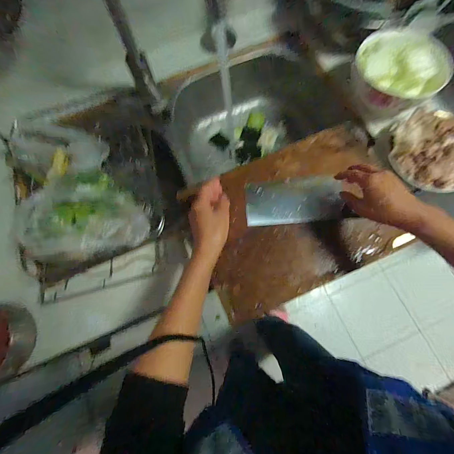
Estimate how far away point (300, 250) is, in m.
0.46
